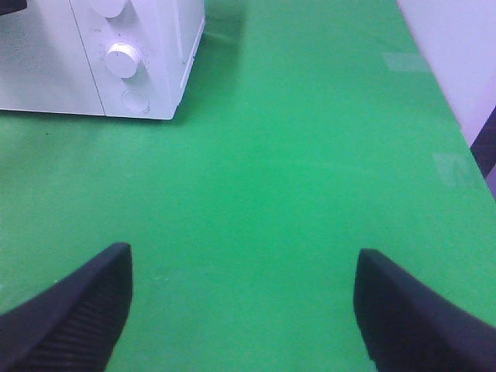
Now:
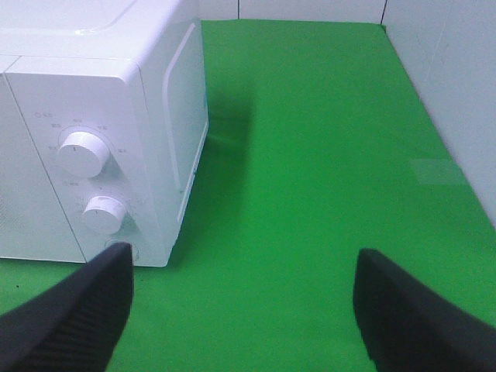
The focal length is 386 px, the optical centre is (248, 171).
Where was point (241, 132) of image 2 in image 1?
[235, 31]
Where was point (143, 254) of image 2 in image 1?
[154, 105]
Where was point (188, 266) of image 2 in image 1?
[190, 124]
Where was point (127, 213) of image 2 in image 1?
[141, 61]
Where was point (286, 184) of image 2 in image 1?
[274, 70]
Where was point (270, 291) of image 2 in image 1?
[258, 140]
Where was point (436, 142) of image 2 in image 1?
[408, 42]
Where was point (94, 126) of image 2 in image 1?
out of view
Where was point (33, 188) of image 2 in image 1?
[63, 35]
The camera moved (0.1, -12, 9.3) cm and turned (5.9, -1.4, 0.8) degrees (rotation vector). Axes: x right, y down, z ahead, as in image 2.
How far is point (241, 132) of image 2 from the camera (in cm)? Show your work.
In image 1: (235, 31)
Lens distortion: small
With the camera's turn undone = (235, 31) rotated by (-5.9, 1.4, -0.8) degrees = (243, 75)
Shift in y = 75 − 132 = -57 px
Pixels from centre = 75 − 171 = -96 px
Depth = (focal length × move down − pixels from centre × move ahead) ÷ shift = (386 × (-12) − (-96) × 9.3) ÷ (-57) = (-4632 − (-892.8)) ÷ (-57) = -3739.2 ÷ (-57) = 65.6 cm
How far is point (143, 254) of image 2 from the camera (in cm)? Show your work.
In image 1: (154, 105)
Lens distortion: small
With the camera's turn undone = (154, 105) rotated by (-5.9, 1.4, -0.8) degrees = (164, 147)
Shift in y = 147 − 254 = -107 px
Pixels from centre = 147 − 171 = -24 px
Depth = (focal length × move down − pixels from centre × move ahead) ÷ shift = (386 × (-12) − (-24) × 9.3) ÷ (-107) = (-4632 − (-223.2)) ÷ (-107) = -4408.8 ÷ (-107) = 41.2 cm
